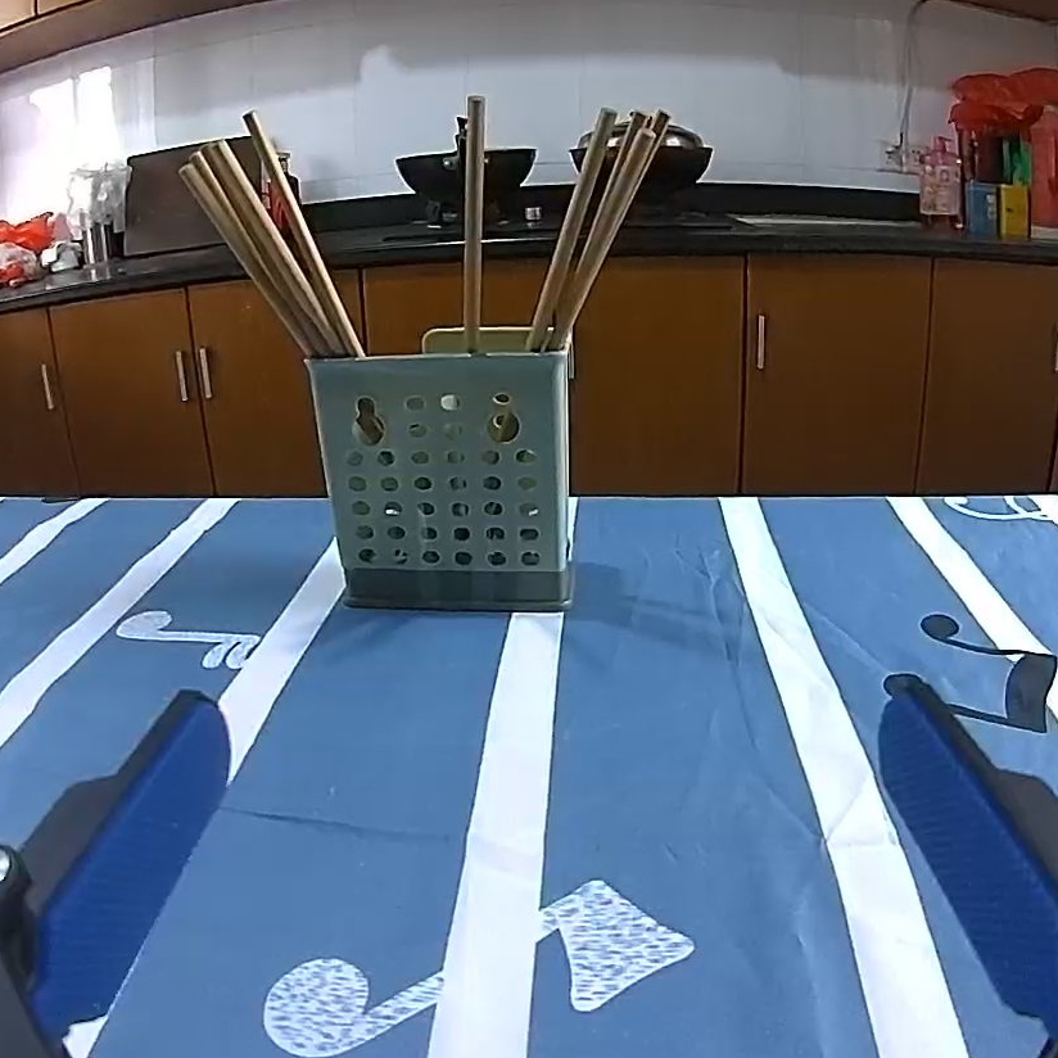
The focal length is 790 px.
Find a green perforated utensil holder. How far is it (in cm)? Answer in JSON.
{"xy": [442, 446], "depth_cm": 39.4}
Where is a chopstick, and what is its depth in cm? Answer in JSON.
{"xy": [592, 161], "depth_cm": 31.5}
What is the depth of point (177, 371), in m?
1.520
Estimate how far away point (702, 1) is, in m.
1.776
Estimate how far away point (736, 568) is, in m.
0.467
